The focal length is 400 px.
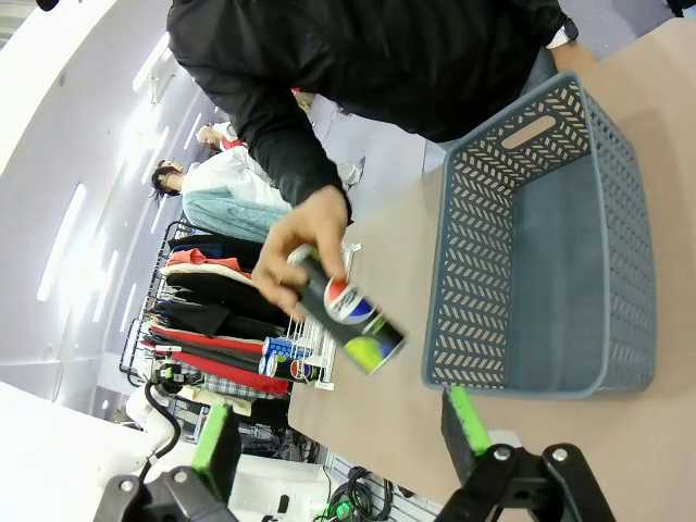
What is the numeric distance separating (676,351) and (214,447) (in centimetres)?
39.5

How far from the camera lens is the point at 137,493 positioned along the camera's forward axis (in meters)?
0.09

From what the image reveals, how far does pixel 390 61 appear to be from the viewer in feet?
1.78

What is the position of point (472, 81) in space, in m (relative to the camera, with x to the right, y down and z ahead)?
(0.216, -0.319, 0.582)

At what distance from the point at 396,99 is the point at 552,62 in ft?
0.99

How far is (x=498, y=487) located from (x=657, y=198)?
423 millimetres

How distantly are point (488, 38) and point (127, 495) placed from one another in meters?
0.68

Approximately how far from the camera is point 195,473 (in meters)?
0.10

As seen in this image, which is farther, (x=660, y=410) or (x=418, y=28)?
(x=418, y=28)

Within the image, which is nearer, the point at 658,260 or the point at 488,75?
the point at 658,260

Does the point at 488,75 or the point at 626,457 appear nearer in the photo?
the point at 626,457

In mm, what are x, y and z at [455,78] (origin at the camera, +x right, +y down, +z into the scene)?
(182, -314, 572)

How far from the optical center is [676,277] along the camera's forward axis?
11.63 inches

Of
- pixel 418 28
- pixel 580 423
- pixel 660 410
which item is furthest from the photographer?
pixel 418 28

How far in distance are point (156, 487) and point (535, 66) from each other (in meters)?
0.76

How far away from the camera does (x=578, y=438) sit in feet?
1.22

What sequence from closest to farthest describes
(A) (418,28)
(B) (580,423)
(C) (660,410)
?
(C) (660,410)
(B) (580,423)
(A) (418,28)

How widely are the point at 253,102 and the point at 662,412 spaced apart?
0.66 metres

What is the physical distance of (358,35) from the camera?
19.92 inches

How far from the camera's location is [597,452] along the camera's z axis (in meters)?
0.34

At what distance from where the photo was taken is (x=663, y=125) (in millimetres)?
330

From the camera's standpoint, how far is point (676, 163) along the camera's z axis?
1.015 feet

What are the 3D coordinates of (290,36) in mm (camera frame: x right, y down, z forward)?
(-75, -349, 510)
